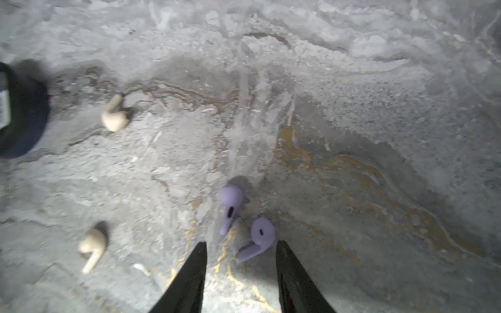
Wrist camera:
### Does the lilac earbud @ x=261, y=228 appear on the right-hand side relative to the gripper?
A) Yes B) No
A

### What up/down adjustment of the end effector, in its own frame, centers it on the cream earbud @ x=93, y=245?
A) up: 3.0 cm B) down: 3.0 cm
B

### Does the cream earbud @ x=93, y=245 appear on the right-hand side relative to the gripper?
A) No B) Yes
A

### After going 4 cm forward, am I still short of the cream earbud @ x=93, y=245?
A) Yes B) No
B

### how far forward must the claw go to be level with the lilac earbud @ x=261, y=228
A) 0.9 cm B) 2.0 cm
B

